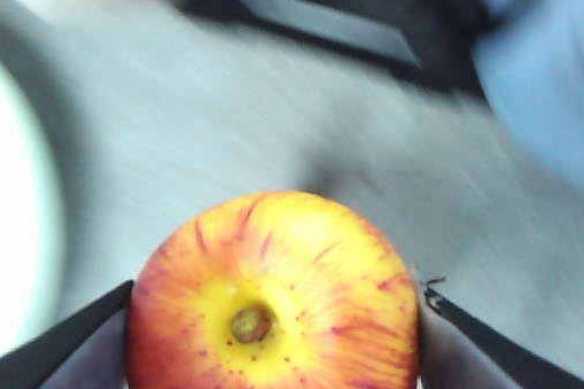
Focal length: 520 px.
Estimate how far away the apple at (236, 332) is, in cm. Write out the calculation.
Actual size ≈ 6.2 cm
Edges: (127, 332), (417, 332)
Size in pixels = 417 - 127 = 290 px
Depth = focal length * actual size / size in pixels = 520 * 6.2 / 290 = 11.1 cm
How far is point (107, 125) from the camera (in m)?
0.23
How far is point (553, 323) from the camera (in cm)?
19.4
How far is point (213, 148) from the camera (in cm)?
21.9
